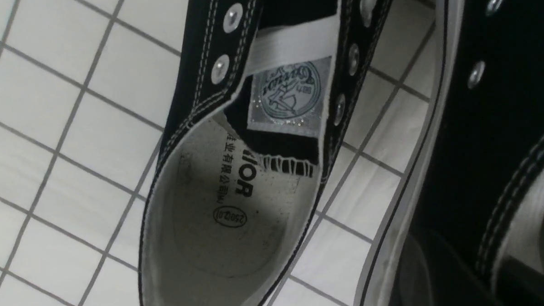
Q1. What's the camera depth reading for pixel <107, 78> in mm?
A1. 234

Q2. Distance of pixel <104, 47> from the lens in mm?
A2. 231

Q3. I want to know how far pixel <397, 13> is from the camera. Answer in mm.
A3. 218

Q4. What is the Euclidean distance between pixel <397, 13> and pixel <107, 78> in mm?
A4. 162

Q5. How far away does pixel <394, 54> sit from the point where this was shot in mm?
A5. 222

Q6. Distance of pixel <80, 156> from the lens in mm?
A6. 242

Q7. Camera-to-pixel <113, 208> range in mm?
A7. 245

